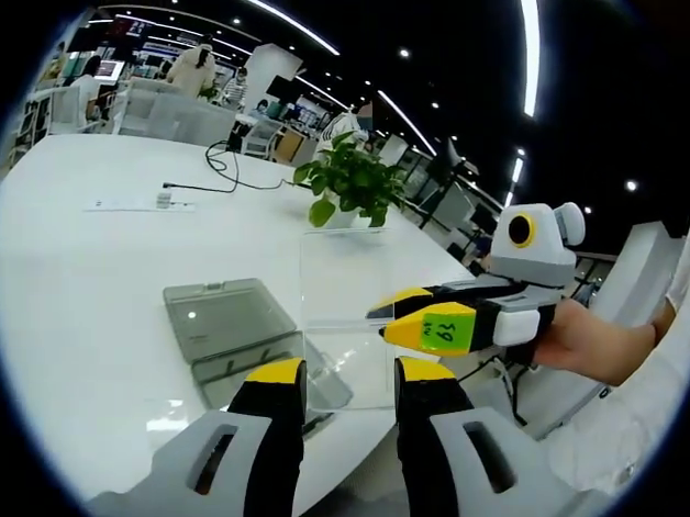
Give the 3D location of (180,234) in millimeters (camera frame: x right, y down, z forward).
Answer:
(-323, -47, 371)

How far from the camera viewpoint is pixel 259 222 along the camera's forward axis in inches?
22.67

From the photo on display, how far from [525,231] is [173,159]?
921 millimetres

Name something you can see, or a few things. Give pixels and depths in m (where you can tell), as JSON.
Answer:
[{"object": "white table", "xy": [89, 282]}, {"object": "open plastic box", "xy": [224, 324], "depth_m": 0.264}]

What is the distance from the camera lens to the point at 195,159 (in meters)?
0.676

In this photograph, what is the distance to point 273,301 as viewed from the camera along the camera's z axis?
1.111 feet

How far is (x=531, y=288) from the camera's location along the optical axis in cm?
13.1

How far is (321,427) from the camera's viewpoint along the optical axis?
0.775ft

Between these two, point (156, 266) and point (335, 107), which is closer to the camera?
point (156, 266)

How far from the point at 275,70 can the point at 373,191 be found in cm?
564.3

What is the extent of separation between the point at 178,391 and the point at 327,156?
0.701m

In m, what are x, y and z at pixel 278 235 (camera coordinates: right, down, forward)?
(-0.169, -0.059, 0.573)

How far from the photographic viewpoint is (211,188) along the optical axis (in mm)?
577

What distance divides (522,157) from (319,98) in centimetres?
480.2

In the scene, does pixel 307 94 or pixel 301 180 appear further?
pixel 307 94

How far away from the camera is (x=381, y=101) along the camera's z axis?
461.1 cm

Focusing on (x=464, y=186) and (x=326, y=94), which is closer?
(x=326, y=94)

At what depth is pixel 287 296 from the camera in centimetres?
41.4
